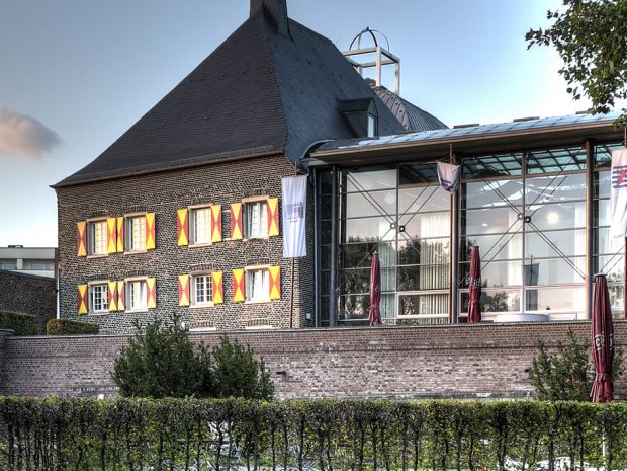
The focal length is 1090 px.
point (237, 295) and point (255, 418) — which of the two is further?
point (237, 295)

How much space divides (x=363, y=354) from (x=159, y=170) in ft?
46.4

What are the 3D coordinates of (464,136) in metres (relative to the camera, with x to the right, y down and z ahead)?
(4.41, -2.89, 31.65)

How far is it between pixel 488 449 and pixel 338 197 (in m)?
22.3

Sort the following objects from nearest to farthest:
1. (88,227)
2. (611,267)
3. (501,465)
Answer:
1. (501,465)
2. (611,267)
3. (88,227)

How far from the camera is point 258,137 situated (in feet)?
118

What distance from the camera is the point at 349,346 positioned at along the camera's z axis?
85.7ft

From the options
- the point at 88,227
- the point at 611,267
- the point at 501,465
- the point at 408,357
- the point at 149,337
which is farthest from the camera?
the point at 88,227

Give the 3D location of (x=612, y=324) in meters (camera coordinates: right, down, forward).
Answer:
(5.88, 1.75, 21.14)

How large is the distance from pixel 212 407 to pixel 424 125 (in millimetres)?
36038

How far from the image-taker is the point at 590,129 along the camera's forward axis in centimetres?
2990

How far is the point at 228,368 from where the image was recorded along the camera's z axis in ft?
63.5

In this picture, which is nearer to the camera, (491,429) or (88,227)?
(491,429)

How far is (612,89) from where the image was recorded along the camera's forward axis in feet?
43.9

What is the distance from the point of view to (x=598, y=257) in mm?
31315

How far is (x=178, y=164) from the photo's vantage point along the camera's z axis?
36914mm

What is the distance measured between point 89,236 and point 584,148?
1785cm

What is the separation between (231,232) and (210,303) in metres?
2.45

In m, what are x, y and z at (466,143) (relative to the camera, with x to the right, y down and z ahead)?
(4.49, -2.70, 31.81)

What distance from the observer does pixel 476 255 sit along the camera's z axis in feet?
90.9

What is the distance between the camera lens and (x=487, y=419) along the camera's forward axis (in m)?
13.4

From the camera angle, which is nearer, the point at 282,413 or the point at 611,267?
the point at 282,413

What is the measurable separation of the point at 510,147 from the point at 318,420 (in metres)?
19.7
